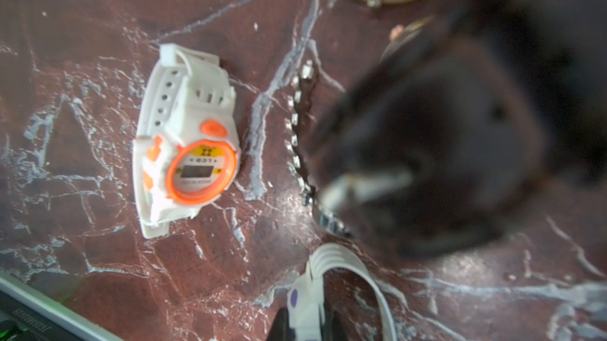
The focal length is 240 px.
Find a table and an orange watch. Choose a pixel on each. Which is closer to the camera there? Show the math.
Table: pixel (82, 269), depth ≈ 15.2 cm
Orange watch: pixel (188, 141), depth ≈ 7.4 cm
Comparison: 7.4 < 15.2
Closer to the camera: orange watch
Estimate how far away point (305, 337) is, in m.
0.08
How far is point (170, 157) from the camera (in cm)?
7.3
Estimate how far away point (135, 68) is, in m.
0.10
